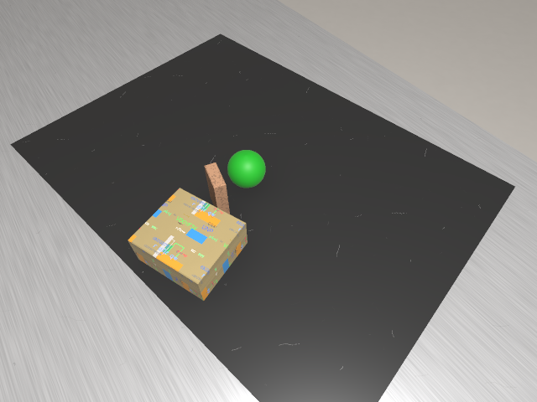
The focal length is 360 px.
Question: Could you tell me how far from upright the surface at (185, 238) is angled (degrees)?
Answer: 90

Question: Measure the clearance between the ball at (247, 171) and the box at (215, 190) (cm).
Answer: 1.3

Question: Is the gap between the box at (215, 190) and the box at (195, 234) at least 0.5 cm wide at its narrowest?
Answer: Yes.

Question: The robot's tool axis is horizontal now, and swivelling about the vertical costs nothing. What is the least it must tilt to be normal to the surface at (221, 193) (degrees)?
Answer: 0

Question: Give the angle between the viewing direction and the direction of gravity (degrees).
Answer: 37

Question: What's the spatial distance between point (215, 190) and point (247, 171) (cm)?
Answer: 4.6

